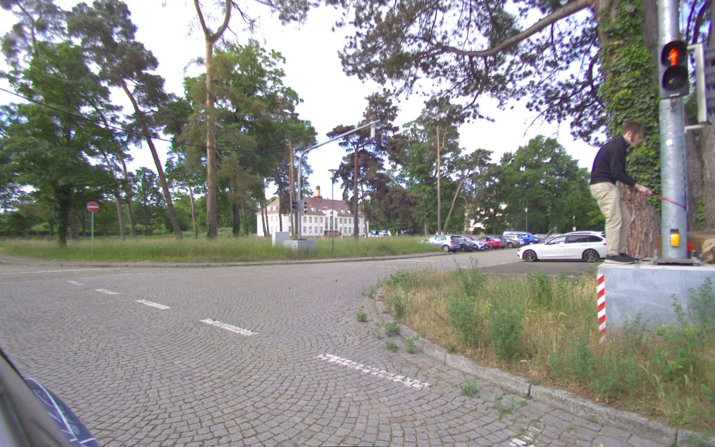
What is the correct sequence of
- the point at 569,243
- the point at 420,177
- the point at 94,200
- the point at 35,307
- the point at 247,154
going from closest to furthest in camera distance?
1. the point at 35,307
2. the point at 569,243
3. the point at 94,200
4. the point at 247,154
5. the point at 420,177

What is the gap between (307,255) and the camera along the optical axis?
72.6 feet

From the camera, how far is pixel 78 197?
24.8 m

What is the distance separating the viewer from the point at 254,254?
70.5 feet

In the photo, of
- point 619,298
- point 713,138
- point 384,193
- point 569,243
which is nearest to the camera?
point 619,298

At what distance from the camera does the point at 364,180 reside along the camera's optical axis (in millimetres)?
34384

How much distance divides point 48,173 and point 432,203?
66924 millimetres

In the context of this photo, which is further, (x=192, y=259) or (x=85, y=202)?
(x=85, y=202)

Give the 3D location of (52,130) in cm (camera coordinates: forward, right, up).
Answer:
(2259, -1820, 544)

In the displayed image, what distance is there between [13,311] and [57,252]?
1966cm

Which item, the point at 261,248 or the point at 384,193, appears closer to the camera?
the point at 261,248

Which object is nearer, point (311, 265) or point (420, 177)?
point (311, 265)

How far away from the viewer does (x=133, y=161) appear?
5441cm

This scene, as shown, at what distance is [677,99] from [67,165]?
1061 inches

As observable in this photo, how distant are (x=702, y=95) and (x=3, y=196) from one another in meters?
104

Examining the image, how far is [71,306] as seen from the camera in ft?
25.9

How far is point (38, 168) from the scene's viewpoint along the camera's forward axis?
24.5 meters

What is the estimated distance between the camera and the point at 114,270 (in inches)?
677

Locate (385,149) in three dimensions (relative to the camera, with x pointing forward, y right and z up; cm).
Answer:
(3852, 345, 731)

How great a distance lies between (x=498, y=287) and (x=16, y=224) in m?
105

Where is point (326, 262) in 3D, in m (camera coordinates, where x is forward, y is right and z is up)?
(20.93, -1.42, -2.20)

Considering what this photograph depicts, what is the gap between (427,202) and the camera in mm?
79823

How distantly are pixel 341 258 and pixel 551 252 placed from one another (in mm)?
11651
